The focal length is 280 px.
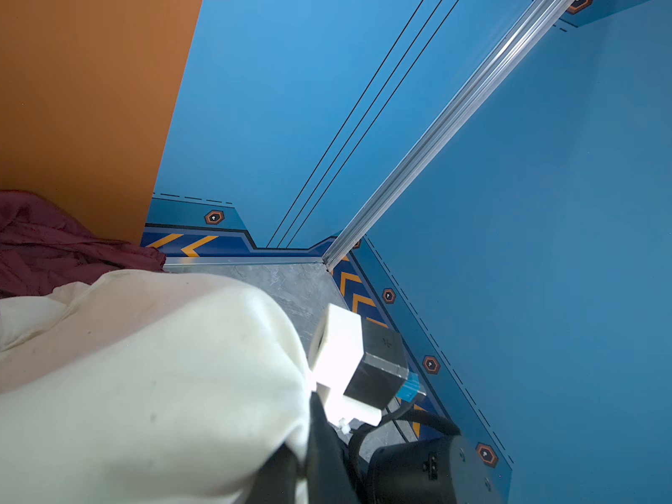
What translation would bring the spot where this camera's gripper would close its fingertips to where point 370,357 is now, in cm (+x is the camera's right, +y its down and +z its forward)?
(2.8, 0.0, 5.0)

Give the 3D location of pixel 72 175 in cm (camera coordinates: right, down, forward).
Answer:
(-41.2, -11.2, 39.3)

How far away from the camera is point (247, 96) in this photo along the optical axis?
44.6 cm

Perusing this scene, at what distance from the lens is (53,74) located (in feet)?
0.987

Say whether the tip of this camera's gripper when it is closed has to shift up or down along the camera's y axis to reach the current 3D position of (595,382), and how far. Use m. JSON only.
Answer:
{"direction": "down", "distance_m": 0.175}

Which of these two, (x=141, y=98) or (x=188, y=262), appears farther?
(x=188, y=262)

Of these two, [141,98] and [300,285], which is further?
[300,285]

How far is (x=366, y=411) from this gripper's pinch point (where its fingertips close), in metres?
0.078

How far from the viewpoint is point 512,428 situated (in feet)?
2.178

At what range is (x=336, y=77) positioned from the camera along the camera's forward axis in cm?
50.6

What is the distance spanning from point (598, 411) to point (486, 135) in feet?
1.813

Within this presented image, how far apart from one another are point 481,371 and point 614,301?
27.3cm

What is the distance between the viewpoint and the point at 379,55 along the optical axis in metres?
0.516

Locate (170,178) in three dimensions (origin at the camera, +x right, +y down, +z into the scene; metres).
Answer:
(-0.305, -0.126, 0.483)

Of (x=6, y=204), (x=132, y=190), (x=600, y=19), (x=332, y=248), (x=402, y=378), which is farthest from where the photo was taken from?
(x=332, y=248)

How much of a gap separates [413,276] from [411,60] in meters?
0.484

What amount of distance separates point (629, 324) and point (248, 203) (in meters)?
0.744

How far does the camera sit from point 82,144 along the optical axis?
14.53 inches

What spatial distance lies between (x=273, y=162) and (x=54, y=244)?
0.401 meters

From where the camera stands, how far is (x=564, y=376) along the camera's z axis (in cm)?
61.2

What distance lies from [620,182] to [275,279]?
0.721m

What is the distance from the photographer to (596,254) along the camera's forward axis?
1.912 feet

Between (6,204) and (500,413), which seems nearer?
(6,204)

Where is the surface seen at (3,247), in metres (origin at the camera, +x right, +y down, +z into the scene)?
(-0.480, -0.006, 0.351)

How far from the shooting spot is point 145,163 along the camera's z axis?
1.438ft

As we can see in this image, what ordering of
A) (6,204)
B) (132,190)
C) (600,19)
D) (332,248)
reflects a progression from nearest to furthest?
(6,204), (132,190), (600,19), (332,248)

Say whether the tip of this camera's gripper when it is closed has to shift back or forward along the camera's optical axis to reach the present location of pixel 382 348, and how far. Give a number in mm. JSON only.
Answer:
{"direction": "forward", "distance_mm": 57}
